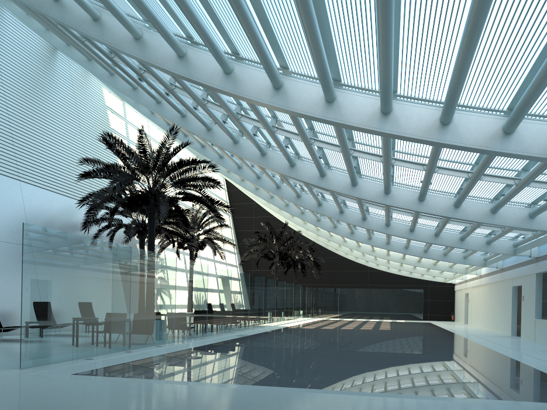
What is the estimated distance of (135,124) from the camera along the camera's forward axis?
32.0 m

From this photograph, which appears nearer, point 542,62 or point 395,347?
point 542,62

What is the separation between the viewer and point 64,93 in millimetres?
24870

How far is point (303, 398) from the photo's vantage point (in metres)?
6.60

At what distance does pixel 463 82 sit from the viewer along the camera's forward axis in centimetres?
708

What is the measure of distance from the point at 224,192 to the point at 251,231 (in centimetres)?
425

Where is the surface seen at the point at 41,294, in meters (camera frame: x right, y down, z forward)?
(-4.41, 1.68, 9.55)

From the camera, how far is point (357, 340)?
1853cm

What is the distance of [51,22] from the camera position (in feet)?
47.3

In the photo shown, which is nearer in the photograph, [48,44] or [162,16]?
[162,16]

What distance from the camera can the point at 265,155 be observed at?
15.7m

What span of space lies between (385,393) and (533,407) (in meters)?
2.03

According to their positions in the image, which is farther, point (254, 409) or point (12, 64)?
point (12, 64)

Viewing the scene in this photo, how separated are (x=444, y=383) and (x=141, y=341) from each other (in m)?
8.07

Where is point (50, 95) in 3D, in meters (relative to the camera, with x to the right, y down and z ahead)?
(-9.78, -4.71, 23.69)

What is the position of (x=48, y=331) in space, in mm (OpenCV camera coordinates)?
(-4375, 2420, 9614)

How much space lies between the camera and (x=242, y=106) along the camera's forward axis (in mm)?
12906

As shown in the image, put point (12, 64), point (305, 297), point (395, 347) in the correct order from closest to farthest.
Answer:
point (395, 347), point (12, 64), point (305, 297)

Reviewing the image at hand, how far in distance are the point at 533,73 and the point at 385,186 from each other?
682 centimetres

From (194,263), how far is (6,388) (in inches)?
408

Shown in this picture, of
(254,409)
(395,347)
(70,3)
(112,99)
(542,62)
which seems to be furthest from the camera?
(112,99)

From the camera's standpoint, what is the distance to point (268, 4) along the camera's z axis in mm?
7432

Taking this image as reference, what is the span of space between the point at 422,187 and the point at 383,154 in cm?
244
